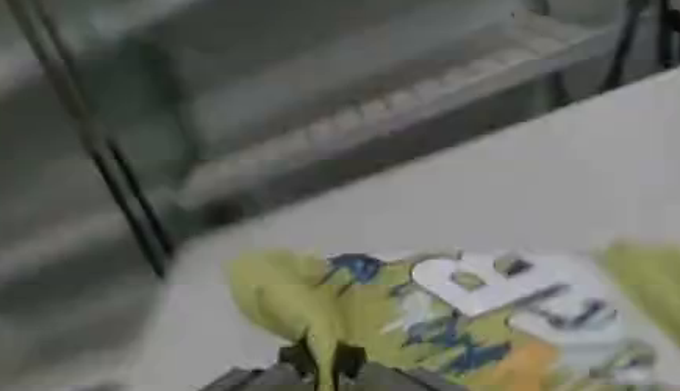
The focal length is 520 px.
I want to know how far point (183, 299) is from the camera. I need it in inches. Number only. 19.5
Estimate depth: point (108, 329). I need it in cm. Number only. 137.8
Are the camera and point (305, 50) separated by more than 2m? No
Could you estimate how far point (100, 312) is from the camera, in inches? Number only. 57.3
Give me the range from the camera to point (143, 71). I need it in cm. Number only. 117.6
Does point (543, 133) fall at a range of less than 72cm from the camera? Yes
